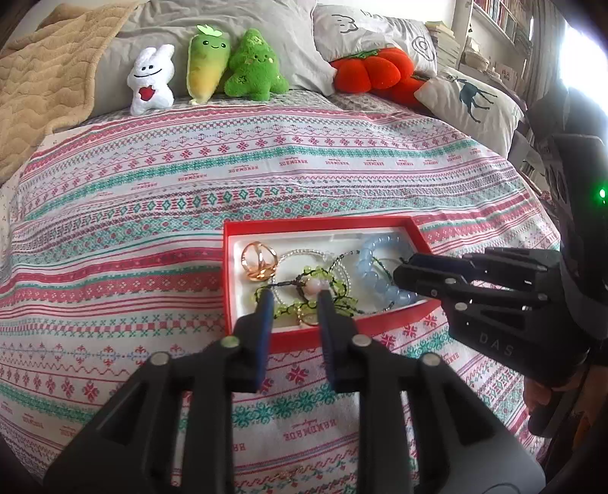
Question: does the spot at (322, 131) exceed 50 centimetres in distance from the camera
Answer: no

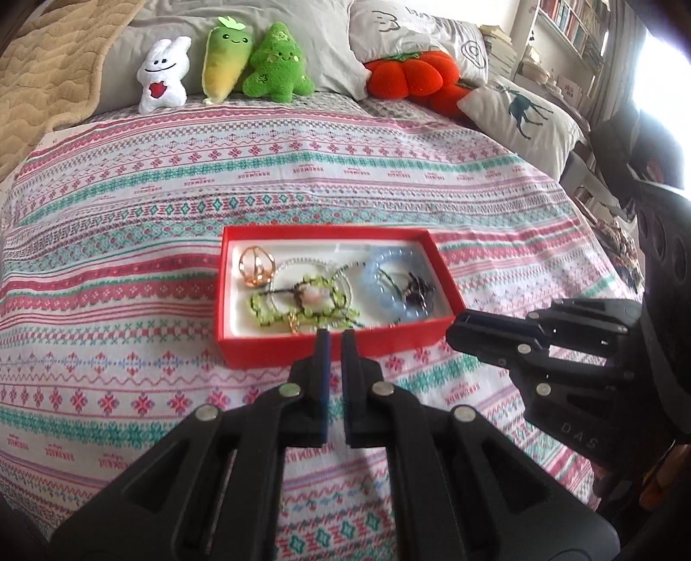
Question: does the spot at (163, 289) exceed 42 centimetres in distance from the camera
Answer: no

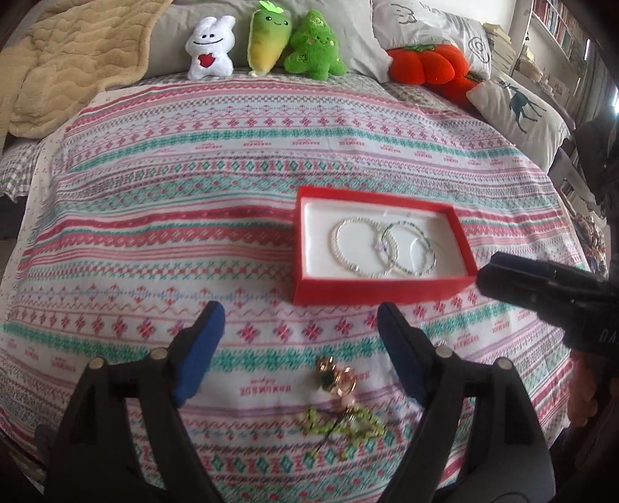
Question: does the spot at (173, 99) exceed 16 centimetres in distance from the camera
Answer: yes

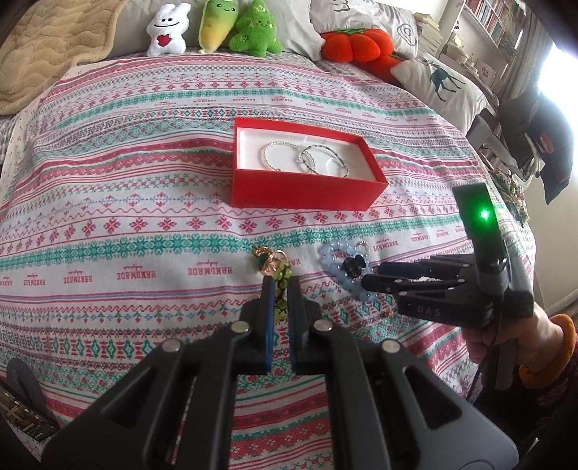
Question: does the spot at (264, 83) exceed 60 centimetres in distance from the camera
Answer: no

